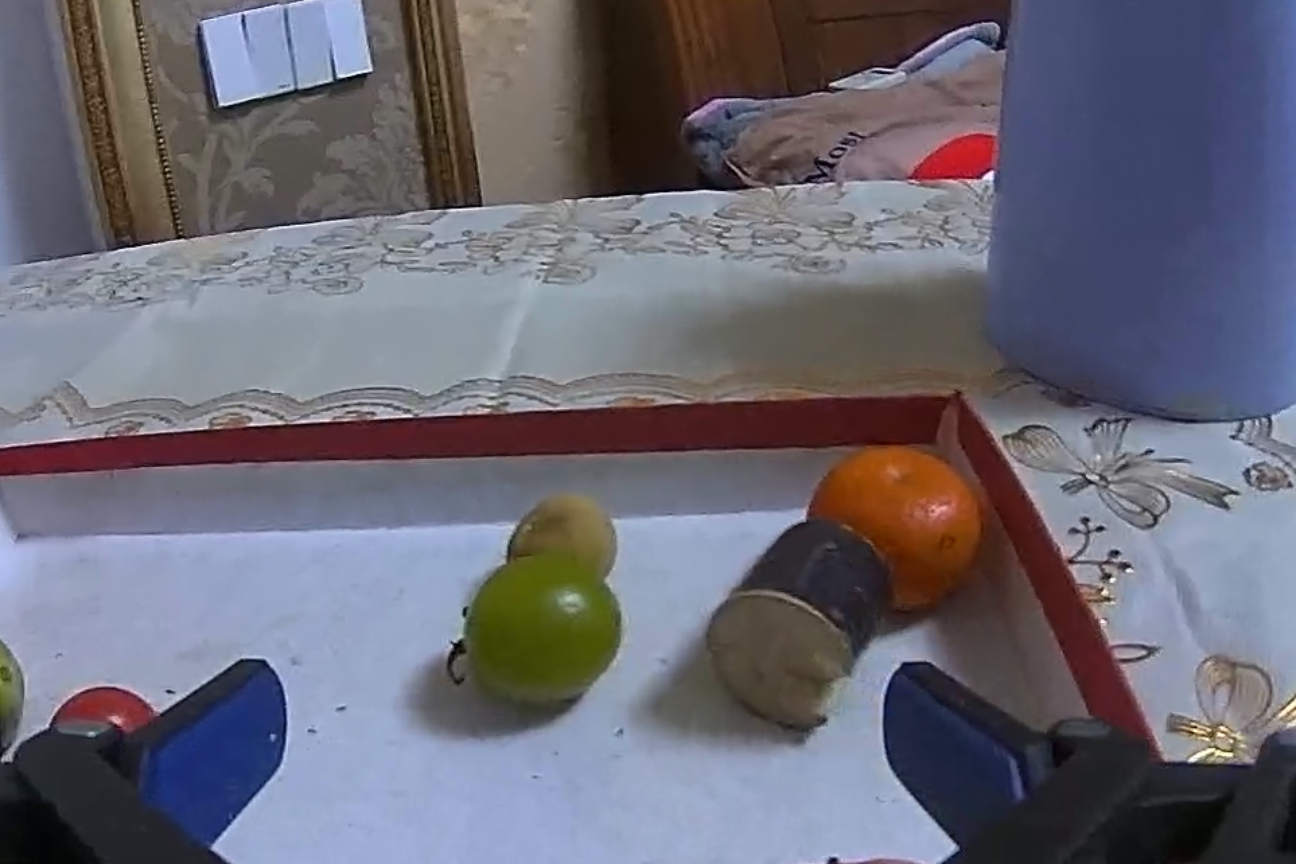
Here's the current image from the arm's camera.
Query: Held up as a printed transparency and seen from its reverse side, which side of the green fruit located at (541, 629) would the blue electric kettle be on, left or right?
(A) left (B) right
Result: (A)
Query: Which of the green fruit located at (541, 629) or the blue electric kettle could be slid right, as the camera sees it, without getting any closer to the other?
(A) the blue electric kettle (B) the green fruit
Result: (A)
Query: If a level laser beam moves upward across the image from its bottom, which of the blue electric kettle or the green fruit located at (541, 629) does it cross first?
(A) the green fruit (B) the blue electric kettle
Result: (A)
